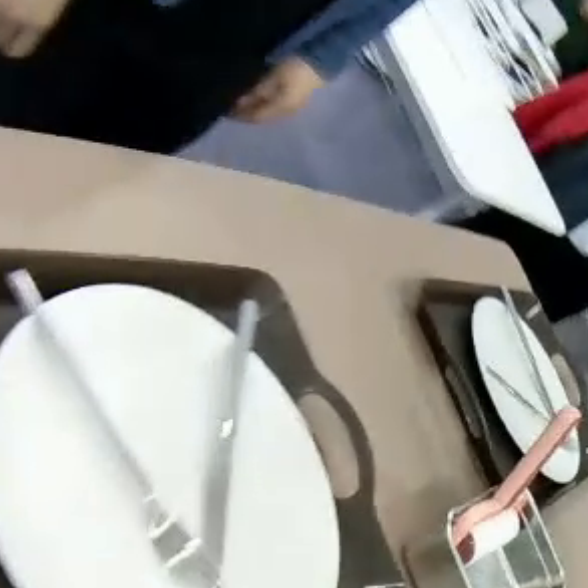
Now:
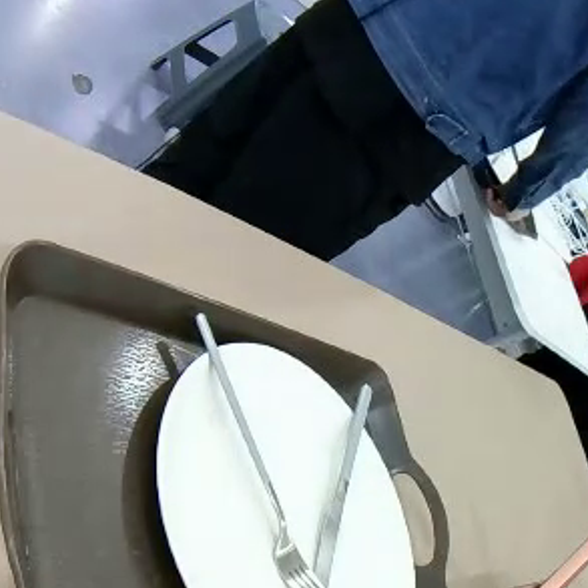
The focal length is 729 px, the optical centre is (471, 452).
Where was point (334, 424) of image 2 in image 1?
[210, 357]
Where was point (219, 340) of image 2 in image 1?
[47, 292]
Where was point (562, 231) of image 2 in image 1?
[502, 78]
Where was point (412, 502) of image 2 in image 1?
[324, 426]
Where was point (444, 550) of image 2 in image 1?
[370, 475]
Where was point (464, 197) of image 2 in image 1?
[382, 57]
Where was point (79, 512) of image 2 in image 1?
out of view
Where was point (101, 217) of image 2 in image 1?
out of view
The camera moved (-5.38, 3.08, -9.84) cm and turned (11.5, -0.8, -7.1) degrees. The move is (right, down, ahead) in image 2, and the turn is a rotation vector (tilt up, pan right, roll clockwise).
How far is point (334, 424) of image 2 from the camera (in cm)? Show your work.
Same point in image 1: (210, 357)
Lens distortion: too large to triangulate
Depth ≈ 56.5 cm
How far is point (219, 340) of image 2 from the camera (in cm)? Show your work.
Same point in image 1: (47, 292)
Lens distortion: too large to triangulate
Depth ≈ 48.2 cm
